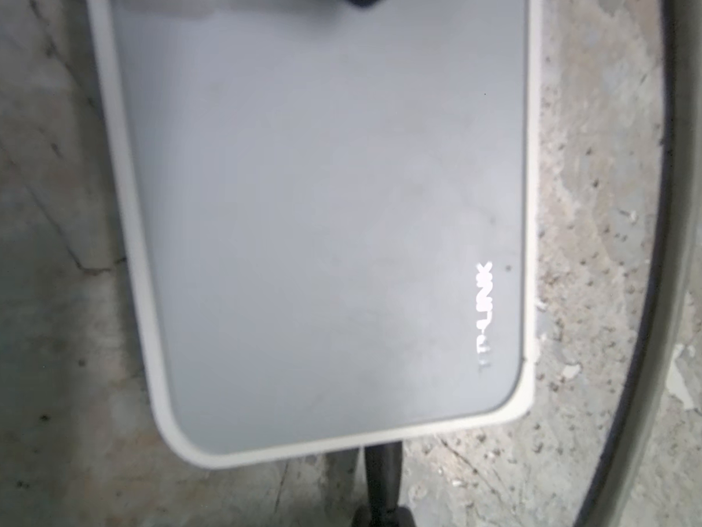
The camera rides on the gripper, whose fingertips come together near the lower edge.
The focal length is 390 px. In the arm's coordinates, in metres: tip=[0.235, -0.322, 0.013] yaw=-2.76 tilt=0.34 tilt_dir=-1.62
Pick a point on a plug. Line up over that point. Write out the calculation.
Plug: pixel (382, 466)
Spot straight below the gripper: (370, 507)
Error right in the image ≈ 0.002 m
Error up in the image ≈ 0.015 m
Image right, in the arm's axes = (cos(yaw), sin(yaw)) = (cos(-2.76), sin(-2.76)) = (-0.928, -0.372)
Image up, in the arm's axes = (-sin(yaw), cos(yaw)) = (0.372, -0.928)
Move = error right · image right + error up · image up = 0.002 · (-0.928, -0.372) + 0.015 · (0.372, -0.928) = (0.004, -0.015) m
Target = tip + move = (0.235, -0.322) + (0.004, -0.015) = (0.239, -0.337) m
Length of the move = √(0.004² + (-0.015)²) = 0.016 m
Already lined up (within 0.02 m)? 0.016 < 0.02, so yes
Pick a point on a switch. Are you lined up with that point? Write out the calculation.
Switch: pixel (322, 201)
Spot straight below the gripper: (370, 507)
Error right in the image ≈ -0.011 m
Error up in the image ≈ 0.070 m
Image right, in the arm's axes = (cos(yaw), sin(yaw)) = (cos(-2.76), sin(-2.76)) = (-0.928, -0.372)
Image up, in the arm's axes = (-sin(yaw), cos(yaw)) = (0.372, -0.928)
Move = error right · image right + error up · image up = -0.011 · (-0.928, -0.372) + 0.070 · (0.372, -0.928) = (0.036, -0.061) m
Target = tip + move = (0.235, -0.322) + (0.036, -0.061) = (0.271, -0.383) m
Length of the move = √(0.036² + (-0.061)²) = 0.071 m
Lined up (within 0.02 m)? 0.071 ≥ 0.02, so no
